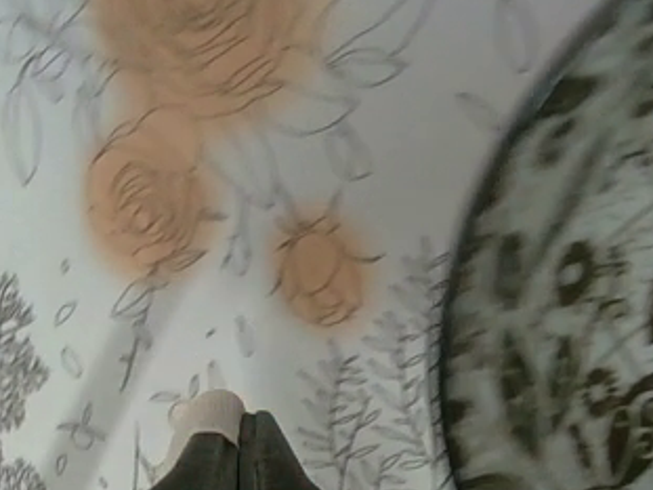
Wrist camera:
The spot at pixel (378, 85) appears at a camera distance of 15.0 centimetres.
Subtracting the depth of the spot at pixel (630, 432) from that of the spot at pixel (173, 322) gives 4.4 centimetres.
Seen from the camera, the spot at pixel (101, 78) lies at a depth of 16.4 centimetres.
The spot at pixel (630, 432) lies at a distance from the spot at pixel (173, 322) of about 9.3 centimetres.
Taking depth into account, the spot at pixel (51, 74) and the spot at pixel (101, 78) are 1.2 centimetres apart.
